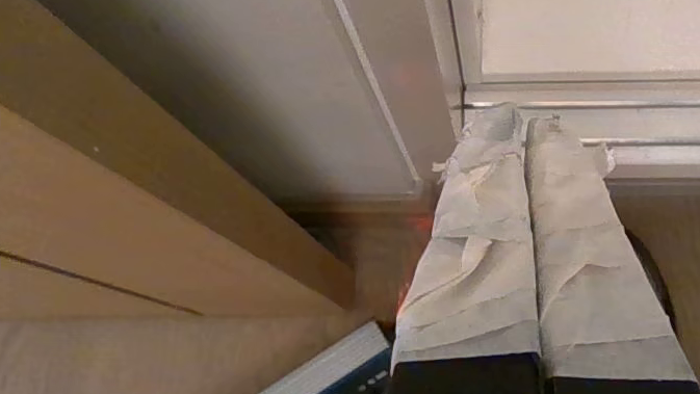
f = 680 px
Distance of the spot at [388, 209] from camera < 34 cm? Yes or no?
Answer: no
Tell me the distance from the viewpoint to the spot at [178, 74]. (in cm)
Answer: 46.9 cm
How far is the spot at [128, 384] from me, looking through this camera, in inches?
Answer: 30.5 in
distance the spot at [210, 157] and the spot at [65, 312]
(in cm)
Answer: 43.7 cm
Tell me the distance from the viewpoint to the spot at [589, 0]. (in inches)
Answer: 27.6 in
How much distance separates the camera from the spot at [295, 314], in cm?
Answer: 73.2 cm
